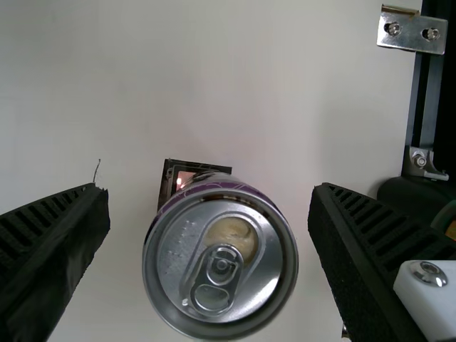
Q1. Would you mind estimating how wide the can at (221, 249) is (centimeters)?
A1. 5.6 centimeters.

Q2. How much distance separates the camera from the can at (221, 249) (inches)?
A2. 3.8 inches.

